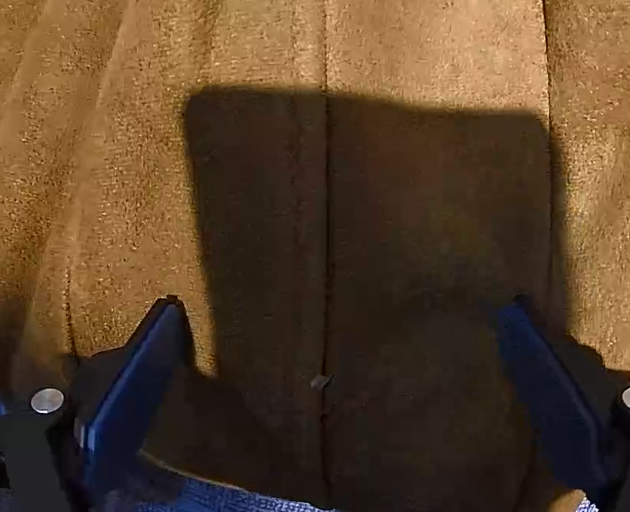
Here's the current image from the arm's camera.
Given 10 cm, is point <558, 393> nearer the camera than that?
yes
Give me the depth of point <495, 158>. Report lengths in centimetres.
About 12.3 cm from the camera.
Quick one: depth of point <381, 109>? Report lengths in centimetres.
Depth: 12.4 cm.
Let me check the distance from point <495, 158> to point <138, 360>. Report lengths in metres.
They're about 0.104 m apart.
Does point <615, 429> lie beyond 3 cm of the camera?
yes
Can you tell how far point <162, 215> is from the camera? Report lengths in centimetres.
I'd estimate 14.0 cm.
